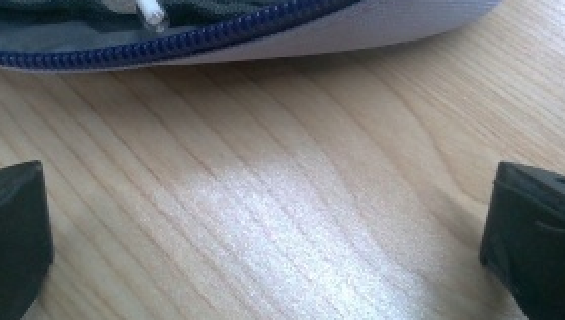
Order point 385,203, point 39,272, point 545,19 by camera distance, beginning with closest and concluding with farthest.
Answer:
point 39,272 → point 385,203 → point 545,19

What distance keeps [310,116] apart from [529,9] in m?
0.077

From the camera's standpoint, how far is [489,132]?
0.384 ft

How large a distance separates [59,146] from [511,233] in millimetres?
97

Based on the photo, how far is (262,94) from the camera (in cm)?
11.5

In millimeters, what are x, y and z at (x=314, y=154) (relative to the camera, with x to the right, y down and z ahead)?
(8, -1, 109)

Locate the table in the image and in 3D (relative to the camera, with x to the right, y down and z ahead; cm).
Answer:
(284, 211), at (0.0, 1.2, 10.2)

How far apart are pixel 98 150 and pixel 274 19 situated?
5.3 centimetres

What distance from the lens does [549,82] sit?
12.6 centimetres

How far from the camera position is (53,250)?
0.299 feet

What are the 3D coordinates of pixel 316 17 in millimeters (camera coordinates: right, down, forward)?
(7, -28, 88)

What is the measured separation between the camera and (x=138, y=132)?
0.349ft

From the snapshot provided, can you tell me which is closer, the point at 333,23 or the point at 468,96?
the point at 333,23

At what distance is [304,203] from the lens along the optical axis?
0.339 ft

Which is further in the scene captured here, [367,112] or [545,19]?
[545,19]

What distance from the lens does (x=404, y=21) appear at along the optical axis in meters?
0.107

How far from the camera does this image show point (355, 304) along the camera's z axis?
0.095 meters

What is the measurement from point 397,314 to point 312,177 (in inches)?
1.36
